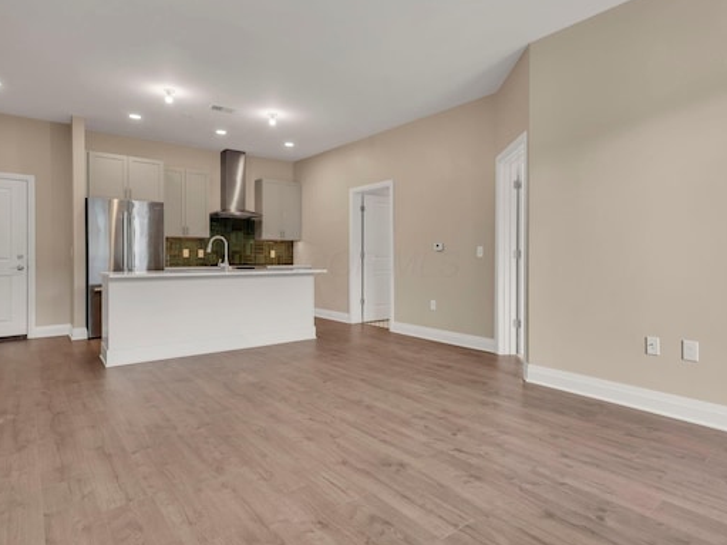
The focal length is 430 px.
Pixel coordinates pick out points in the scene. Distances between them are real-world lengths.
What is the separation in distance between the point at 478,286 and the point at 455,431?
2418 mm

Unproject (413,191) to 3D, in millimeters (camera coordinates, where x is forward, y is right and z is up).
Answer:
(5500, 645, 1055)

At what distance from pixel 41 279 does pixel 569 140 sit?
6.16m

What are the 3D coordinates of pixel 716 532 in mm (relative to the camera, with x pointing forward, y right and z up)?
(1640, 1346, -991)

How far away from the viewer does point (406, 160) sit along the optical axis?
5.58 metres

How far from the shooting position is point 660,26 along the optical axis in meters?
2.72

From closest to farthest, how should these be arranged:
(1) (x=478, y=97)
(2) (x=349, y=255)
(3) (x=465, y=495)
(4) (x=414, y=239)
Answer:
1. (3) (x=465, y=495)
2. (1) (x=478, y=97)
3. (4) (x=414, y=239)
4. (2) (x=349, y=255)

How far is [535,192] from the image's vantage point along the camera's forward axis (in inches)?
134

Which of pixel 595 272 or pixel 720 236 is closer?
pixel 720 236

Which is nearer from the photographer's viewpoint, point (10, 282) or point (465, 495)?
point (465, 495)

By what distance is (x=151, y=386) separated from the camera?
3.45 metres

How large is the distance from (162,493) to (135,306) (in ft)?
8.74

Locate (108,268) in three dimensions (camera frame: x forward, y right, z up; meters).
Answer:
(5.44, -3.21, 0.06)

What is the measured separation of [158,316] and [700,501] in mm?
4282

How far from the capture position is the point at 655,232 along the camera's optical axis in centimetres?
279

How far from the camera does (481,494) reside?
6.24 ft

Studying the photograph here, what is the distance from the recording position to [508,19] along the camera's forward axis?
3024 millimetres

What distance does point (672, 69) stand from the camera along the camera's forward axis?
8.78 ft

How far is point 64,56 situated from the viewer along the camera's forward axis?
358cm

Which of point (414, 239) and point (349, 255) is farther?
point (349, 255)

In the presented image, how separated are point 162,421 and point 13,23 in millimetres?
3034

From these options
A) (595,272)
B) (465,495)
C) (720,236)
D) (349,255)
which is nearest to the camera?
(465,495)

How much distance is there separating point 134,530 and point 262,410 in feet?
4.19
